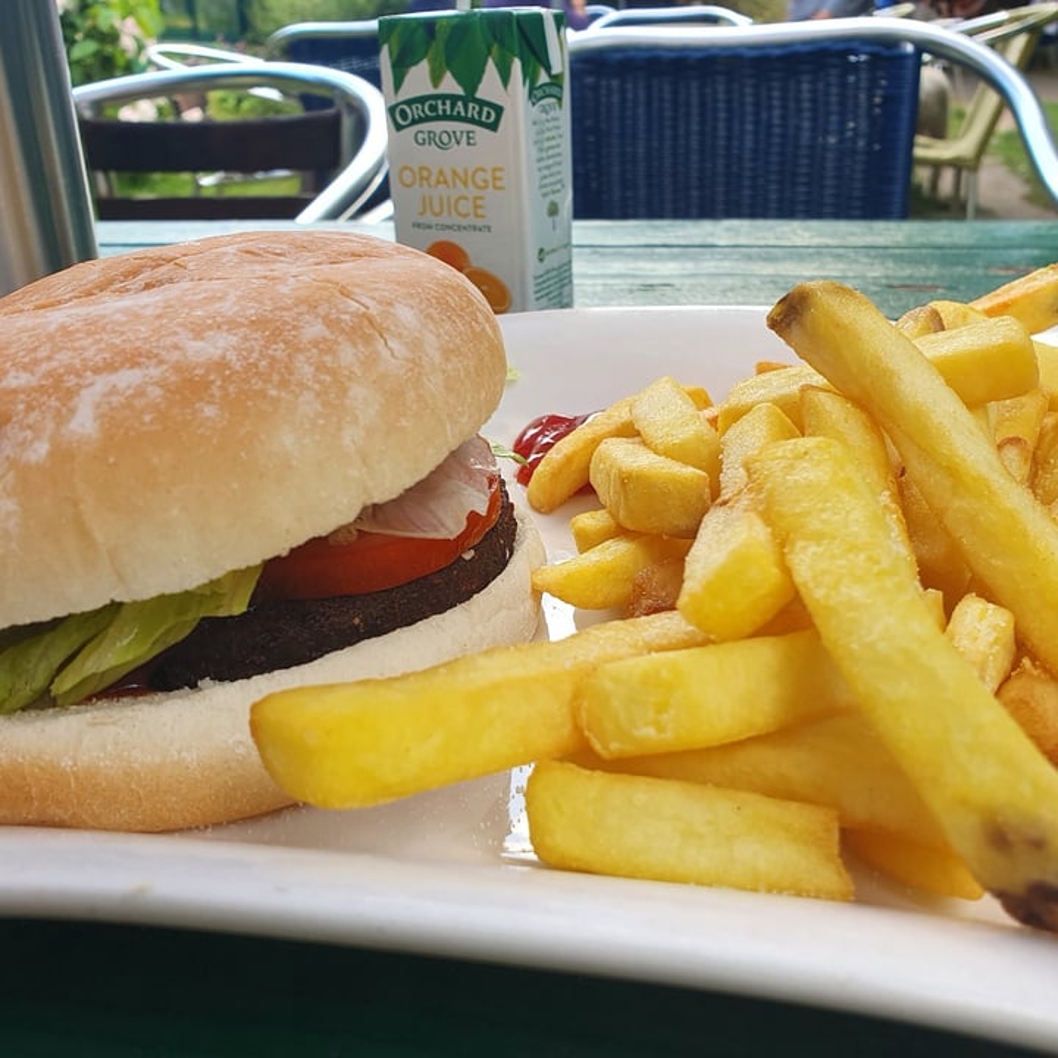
Question: Depth reading at the tomato slice, in cm?
Answer: Depth: 37.3 centimetres.

